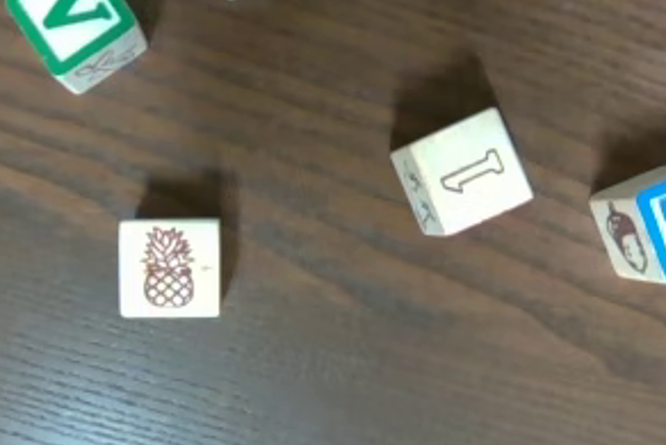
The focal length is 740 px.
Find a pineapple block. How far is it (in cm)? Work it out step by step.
Position in the image: (172, 245)
Endpoints: (119, 268), (220, 268)
Size in the image = 220 - 119 = 101 px
Physical size ≈ 3.0 cm
Depth = focal length × physical size / size in the image = 740 × 3.0 / 101 = 22.0 cm
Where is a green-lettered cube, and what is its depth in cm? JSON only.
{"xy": [76, 19], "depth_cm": 22.2}
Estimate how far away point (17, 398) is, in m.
0.257
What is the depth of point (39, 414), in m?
0.257
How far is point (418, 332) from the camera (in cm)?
25.6
